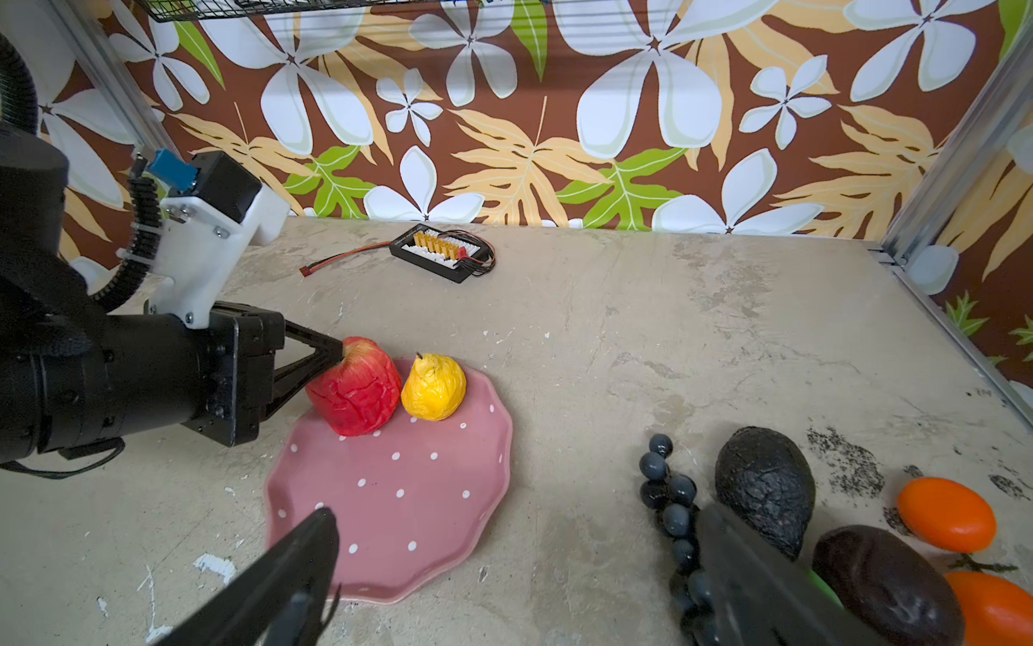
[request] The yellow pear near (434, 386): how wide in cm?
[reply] I'd estimate 5.0 cm.
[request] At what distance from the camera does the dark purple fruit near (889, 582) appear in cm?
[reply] The depth is 19.4 cm.
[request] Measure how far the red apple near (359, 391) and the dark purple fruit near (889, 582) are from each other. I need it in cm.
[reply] Close to 34.6 cm.
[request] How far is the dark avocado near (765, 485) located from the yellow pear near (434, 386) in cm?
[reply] 24.6 cm or so.
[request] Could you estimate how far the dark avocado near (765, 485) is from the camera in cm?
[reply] Depth: 23.7 cm.
